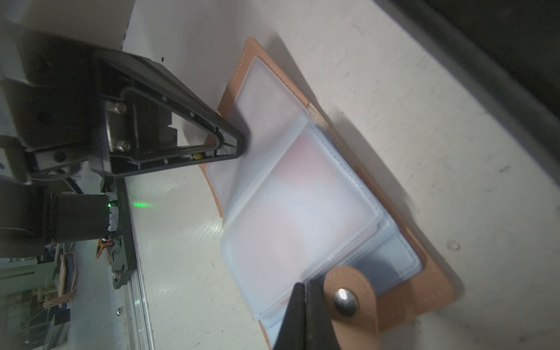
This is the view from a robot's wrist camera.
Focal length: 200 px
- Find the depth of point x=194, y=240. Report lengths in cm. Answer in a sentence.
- The distance from the camera to point x=194, y=240 is 17.9 centimetres.
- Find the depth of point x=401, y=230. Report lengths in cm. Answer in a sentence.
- The distance from the camera to point x=401, y=230 is 8.0 centimetres.
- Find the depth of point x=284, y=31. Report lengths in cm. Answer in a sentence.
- The distance from the camera to point x=284, y=31 is 12.3 centimetres.
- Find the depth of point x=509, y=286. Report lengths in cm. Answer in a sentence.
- The distance from the camera to point x=509, y=286 is 6.4 centimetres.
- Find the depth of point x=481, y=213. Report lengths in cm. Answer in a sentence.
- The distance from the camera to point x=481, y=213 is 6.8 centimetres.
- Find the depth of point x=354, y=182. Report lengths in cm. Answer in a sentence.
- The distance from the camera to point x=354, y=182 is 8.7 centimetres.
